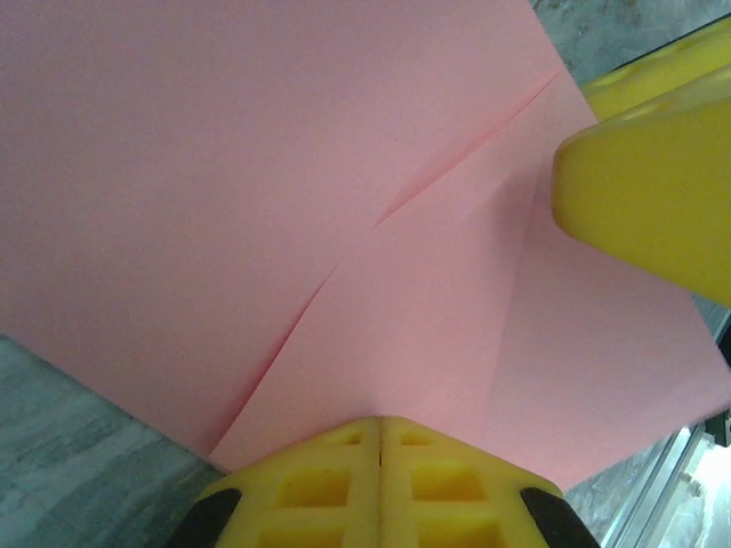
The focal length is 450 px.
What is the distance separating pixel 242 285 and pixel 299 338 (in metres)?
0.01

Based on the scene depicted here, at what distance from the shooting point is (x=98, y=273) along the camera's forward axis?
5.8 centimetres

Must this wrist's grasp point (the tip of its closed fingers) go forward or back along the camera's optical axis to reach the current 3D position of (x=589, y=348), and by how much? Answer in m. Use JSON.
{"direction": "forward", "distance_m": 0.037}

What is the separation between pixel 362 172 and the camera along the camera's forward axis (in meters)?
0.08

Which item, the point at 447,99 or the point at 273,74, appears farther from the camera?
the point at 447,99

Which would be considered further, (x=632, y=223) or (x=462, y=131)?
(x=462, y=131)

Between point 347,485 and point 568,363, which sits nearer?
point 347,485

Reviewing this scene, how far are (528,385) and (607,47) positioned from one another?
0.10 meters

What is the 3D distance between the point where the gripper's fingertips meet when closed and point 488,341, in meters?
0.04

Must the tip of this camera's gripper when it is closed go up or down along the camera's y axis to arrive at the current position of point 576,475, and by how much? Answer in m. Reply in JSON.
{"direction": "down", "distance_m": 0.030}

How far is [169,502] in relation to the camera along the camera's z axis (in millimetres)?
69

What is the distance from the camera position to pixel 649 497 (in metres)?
0.23

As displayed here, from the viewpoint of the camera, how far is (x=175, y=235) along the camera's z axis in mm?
63

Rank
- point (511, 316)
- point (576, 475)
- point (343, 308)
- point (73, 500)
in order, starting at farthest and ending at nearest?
1. point (576, 475)
2. point (511, 316)
3. point (343, 308)
4. point (73, 500)

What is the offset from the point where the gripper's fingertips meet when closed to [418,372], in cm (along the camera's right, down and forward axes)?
(0.9, -1.4, 0.3)

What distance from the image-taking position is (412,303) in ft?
0.30

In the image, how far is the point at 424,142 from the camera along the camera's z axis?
8.6 cm

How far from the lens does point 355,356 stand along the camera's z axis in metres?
0.09

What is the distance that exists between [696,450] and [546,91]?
26.4cm

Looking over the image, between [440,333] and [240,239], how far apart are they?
0.160ft

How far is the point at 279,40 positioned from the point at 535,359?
9.5cm

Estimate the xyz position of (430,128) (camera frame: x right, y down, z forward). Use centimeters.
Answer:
(1.1, -2.8, 8.7)

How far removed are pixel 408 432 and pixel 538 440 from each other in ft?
0.21

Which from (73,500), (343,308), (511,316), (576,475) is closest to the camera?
(73,500)

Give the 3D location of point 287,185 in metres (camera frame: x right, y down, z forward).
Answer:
(-0.013, -0.014, 0.071)

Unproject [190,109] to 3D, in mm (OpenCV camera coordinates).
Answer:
(-25, -23, 61)

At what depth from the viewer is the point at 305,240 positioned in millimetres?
75
